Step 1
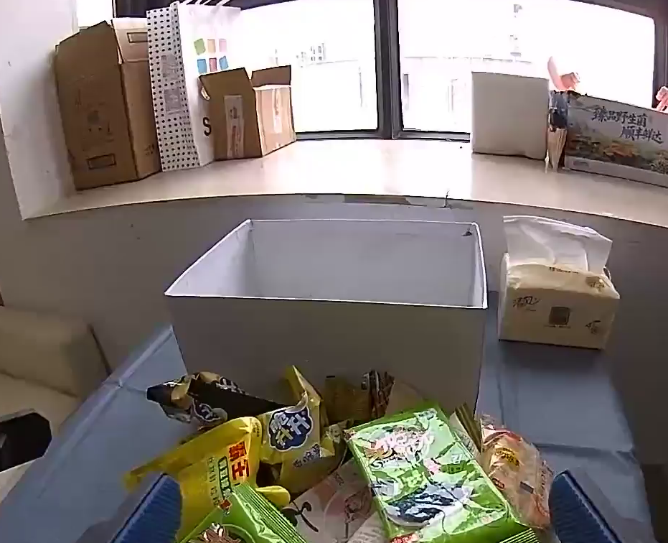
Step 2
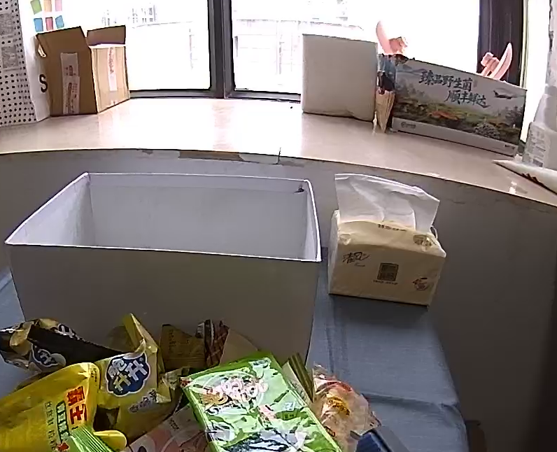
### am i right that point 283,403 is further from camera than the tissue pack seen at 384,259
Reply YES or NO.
NO

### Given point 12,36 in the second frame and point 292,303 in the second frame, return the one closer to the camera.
point 292,303 in the second frame

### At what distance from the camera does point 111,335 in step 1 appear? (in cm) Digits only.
90.1

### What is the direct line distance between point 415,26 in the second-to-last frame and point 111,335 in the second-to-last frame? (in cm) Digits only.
103.3

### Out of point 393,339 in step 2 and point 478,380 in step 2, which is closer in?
point 393,339 in step 2

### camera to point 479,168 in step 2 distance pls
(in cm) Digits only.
68.5

